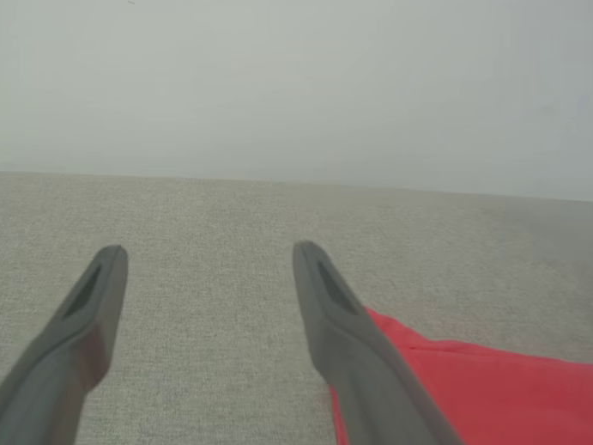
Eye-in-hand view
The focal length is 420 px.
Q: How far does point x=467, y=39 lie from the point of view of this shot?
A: 65.2 cm
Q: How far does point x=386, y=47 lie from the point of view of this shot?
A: 63.8 cm
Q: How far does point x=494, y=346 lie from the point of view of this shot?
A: 31.0 cm
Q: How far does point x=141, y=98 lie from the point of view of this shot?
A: 61.0 cm
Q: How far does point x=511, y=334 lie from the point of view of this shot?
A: 32.5 cm
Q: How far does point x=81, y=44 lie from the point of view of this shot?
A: 55.4 cm
